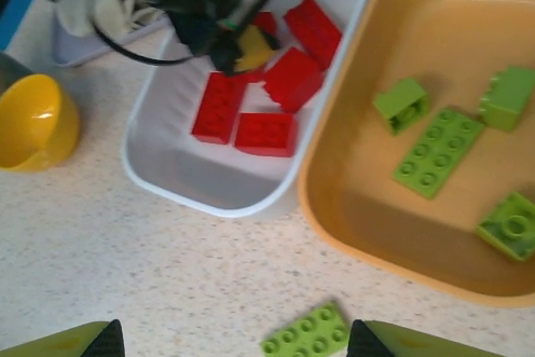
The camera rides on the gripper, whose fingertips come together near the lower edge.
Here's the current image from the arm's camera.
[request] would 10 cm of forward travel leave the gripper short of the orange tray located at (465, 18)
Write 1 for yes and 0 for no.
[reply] 1
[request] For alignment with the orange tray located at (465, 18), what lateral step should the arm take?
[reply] right: 18.2 cm
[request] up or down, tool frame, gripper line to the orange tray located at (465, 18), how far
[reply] up: 4.4 cm
